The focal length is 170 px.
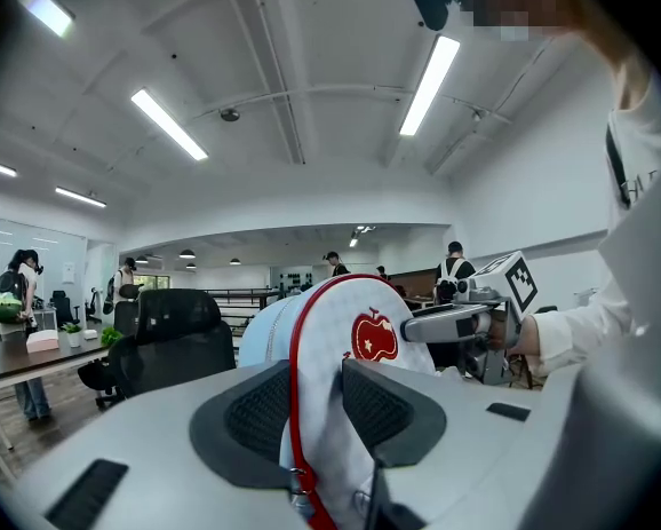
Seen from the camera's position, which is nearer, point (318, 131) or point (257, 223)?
point (318, 131)

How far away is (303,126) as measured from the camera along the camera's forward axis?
5.028 ft

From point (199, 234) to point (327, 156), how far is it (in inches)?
79.97

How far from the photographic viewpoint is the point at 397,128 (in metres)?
1.57

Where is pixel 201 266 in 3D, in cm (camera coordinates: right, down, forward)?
(-314.8, -0.8, 360.5)

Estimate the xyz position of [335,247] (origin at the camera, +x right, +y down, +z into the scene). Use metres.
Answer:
(0.119, -0.397, 3.966)

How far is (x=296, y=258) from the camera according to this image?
374.9 cm

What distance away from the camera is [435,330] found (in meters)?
0.11

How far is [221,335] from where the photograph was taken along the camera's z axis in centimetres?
45.5

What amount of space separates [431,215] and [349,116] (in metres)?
1.51

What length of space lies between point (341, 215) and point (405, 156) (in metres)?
1.17

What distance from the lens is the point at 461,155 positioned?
5.353 ft

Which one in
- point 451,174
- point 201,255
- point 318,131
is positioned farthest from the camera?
point 201,255

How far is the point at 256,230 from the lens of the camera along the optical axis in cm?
205.7

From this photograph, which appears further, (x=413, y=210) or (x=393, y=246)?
(x=393, y=246)

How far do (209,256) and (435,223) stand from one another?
14.659 feet

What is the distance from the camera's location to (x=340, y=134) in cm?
170.5

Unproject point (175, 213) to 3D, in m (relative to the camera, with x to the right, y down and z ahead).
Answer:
(-2.391, -0.847, 2.065)

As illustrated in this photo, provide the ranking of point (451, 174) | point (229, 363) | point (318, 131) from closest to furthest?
point (229, 363) < point (318, 131) < point (451, 174)

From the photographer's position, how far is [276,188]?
2.07m

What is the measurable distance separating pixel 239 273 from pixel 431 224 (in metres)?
3.75

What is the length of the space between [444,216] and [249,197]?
100.71 inches
